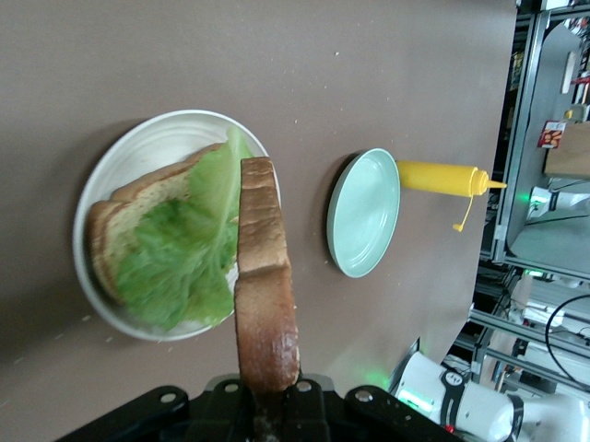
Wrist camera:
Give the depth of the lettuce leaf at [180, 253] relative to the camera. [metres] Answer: 0.279 m
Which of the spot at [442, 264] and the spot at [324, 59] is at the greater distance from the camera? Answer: The spot at [442, 264]
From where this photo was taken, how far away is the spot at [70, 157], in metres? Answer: 0.246 m
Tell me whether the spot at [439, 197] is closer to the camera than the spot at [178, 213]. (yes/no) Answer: No
